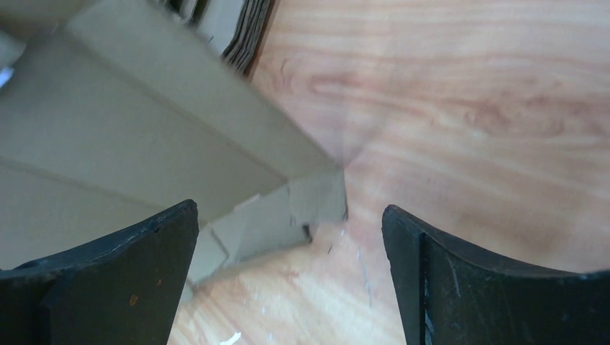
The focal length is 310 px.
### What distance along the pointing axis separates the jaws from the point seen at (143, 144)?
3.6 cm

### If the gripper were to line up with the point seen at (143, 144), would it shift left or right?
left

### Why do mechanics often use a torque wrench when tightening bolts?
It lets them tighten a bolt to a set torque, so it is neither too loose nor overtightened.

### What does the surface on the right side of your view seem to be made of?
It seems to be made of wood, or something with a wood-grain finish.

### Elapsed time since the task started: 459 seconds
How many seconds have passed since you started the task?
459 seconds.

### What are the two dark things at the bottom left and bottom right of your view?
They look like the two fingers of my gripper.

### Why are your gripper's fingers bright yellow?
They aren't yellow; they're black.

